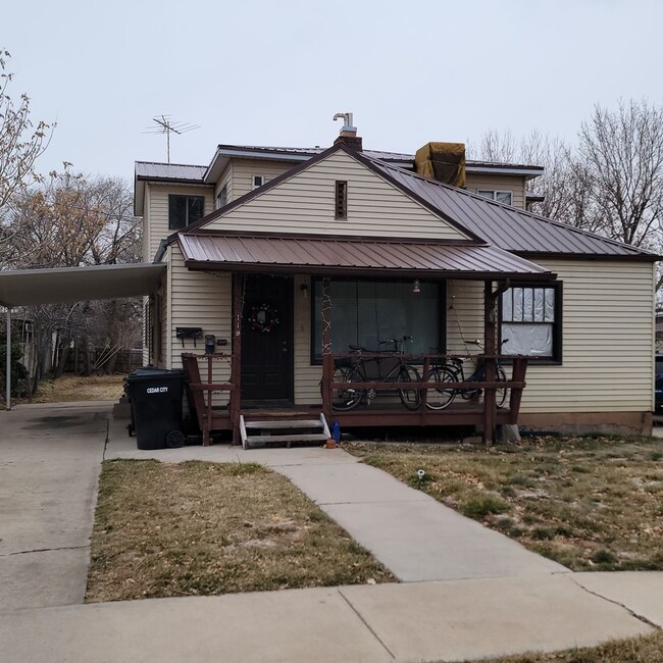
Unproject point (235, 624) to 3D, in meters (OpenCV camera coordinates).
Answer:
(-0.58, 1.77, 4.50)

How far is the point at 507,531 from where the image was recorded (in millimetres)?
6672

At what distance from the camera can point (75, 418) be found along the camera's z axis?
1680cm

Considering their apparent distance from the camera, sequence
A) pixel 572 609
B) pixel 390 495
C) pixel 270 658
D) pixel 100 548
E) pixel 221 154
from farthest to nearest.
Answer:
pixel 221 154 → pixel 390 495 → pixel 100 548 → pixel 572 609 → pixel 270 658

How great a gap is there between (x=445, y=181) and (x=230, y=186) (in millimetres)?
5476

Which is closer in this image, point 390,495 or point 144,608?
point 144,608

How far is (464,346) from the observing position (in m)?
13.9

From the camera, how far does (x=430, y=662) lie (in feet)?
13.3

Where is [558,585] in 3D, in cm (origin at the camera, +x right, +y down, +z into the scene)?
(162, 181, 530)

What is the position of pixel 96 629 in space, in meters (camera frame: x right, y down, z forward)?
(-1.39, 1.76, 4.39)

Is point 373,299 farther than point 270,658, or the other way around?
point 373,299

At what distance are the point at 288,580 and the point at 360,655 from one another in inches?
47.1

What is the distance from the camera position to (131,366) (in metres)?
39.8

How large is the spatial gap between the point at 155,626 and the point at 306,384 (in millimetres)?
8691

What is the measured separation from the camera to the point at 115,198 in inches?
1686

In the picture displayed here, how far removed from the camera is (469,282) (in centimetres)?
1397

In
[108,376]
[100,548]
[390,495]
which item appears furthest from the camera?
[108,376]

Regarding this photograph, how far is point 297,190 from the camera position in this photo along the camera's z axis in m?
13.0

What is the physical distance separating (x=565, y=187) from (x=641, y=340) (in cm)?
1933

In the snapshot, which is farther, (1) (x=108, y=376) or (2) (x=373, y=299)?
(1) (x=108, y=376)

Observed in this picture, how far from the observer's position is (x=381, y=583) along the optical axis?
17.3 feet

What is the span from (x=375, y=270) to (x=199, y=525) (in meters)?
6.06

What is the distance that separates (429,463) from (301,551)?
13.4 ft
